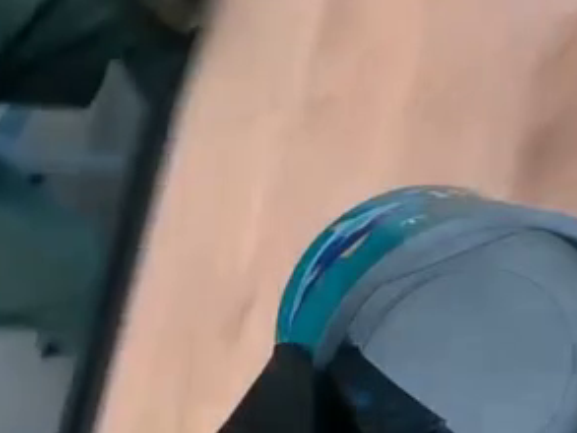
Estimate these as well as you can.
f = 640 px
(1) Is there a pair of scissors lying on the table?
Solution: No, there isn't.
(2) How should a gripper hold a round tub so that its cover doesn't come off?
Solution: Grip it gently around its sides and keep it upright, rather than pulling on its cover.
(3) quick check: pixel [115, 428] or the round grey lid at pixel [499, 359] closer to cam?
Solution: the round grey lid at pixel [499, 359]
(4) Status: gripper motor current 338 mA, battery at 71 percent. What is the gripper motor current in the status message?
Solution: The gripper motor current is 338 mA.
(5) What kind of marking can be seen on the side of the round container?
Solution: It has streaks of dark blue and white on a teal background.
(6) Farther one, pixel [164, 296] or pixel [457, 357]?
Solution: pixel [164, 296]
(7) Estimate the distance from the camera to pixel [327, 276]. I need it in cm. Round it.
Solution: about 12 cm
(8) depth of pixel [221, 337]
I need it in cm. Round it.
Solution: about 27 cm
